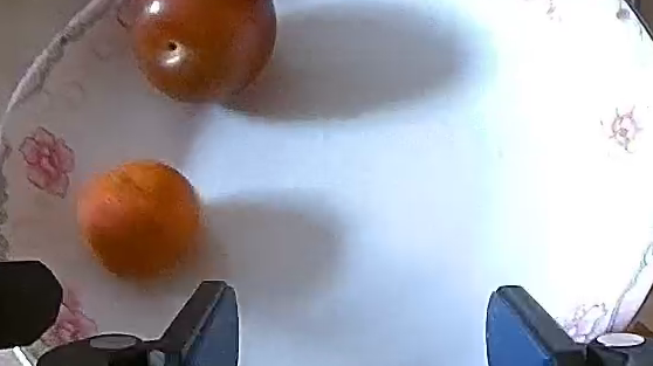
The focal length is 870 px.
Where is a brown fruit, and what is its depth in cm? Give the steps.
Pixel: (207, 15)
Endpoints: (131, 29), (275, 29)
Apparent span = 275 - 131 = 144 px
True span ~ 4.1 cm
Depth = focal length * true span / apparent span = 870 * 4.1 / 144 = 24.8 cm
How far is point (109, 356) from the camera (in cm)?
9.4
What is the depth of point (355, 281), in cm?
21.9
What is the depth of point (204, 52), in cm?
23.8
